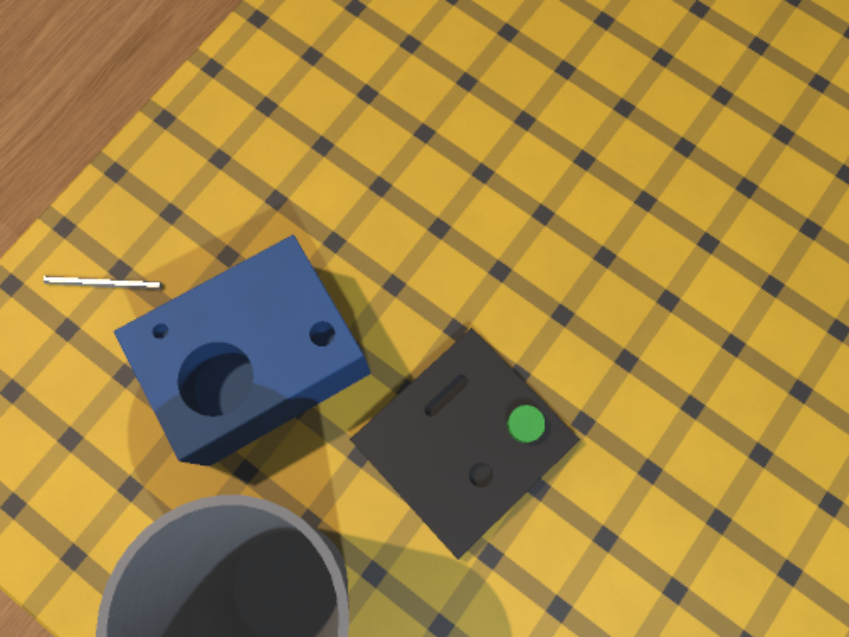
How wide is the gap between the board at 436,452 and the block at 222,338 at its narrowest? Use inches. 0.7
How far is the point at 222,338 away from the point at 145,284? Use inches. 2.9
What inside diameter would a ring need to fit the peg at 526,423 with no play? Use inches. 0.6
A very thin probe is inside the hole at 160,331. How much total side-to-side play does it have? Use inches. 0.3
